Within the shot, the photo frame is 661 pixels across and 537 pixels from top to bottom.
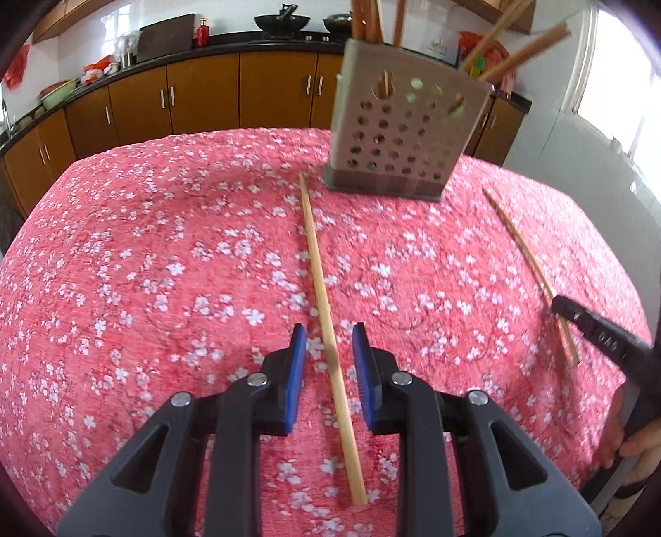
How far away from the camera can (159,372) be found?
108 millimetres

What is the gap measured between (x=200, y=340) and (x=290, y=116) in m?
1.312

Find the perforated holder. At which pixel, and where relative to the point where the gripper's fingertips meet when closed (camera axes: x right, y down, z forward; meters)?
(405, 132), offset (0.065, -0.152, 0.058)

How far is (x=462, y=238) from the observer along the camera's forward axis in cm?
21.7

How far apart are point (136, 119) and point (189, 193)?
131.9 cm

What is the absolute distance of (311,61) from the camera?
35.87 inches

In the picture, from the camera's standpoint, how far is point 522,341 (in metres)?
0.151

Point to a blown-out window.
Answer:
(619,83)

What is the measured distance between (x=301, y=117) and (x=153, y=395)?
4.458ft

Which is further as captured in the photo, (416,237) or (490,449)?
(416,237)

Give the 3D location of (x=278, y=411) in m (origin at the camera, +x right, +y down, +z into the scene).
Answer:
(-0.015, 0.042, 0.067)

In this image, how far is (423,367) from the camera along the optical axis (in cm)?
13.4

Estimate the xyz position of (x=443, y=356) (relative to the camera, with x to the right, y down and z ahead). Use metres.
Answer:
(0.070, 0.054, 0.139)

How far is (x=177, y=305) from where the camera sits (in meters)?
0.136

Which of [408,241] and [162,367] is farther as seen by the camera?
[408,241]

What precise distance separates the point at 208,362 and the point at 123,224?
0.521ft

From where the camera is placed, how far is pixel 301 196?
216 millimetres

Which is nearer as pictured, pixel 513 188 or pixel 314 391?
pixel 314 391

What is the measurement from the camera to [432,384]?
127mm
